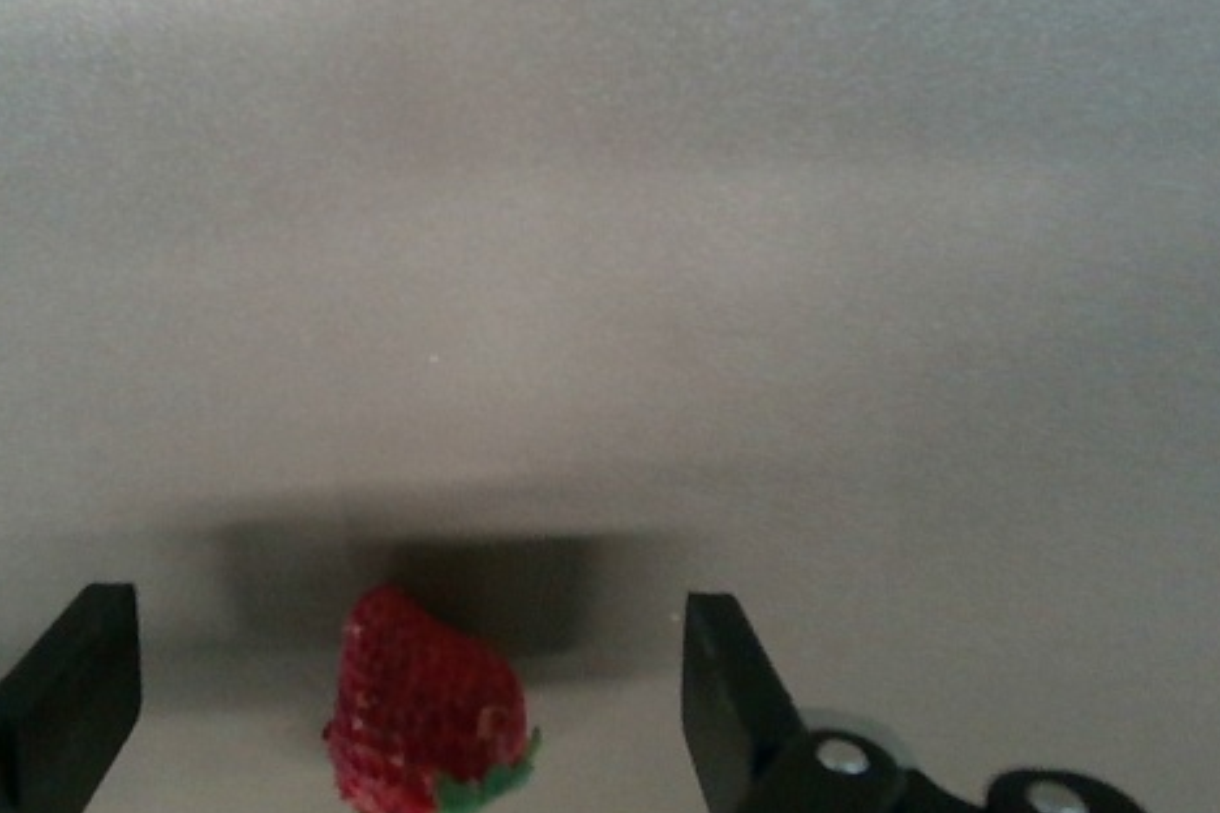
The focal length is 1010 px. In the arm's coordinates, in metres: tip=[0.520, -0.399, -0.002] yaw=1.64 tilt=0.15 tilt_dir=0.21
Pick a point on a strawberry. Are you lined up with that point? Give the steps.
Strawberry: pixel (428, 743)
Where the gripper would land: (411, 656)
Error right in the image ~ 0.003 m
Error up in the image ~ -0.001 m
Image right, in the arm's axes = (cos(yaw), sin(yaw)) = (cos(1.64), sin(1.64)) = (-0.069, 0.998)
Image up, in the arm's axes = (-sin(yaw), cos(yaw)) = (-0.998, -0.069)
Move = error right * image right + error up * image up = 0.003 * (-0.069, 0.998) + (-0.001) * (-0.998, -0.069) = (0.001, 0.003) m
Target = tip + move = (0.520, -0.399) + (0.001, 0.003) = (0.521, -0.396) m
Distance to move = sqrt(0.001**2 + 0.003**2) = 0.003 m
Lined up (within 0.02 m)? 0.003 < 0.02, so yes
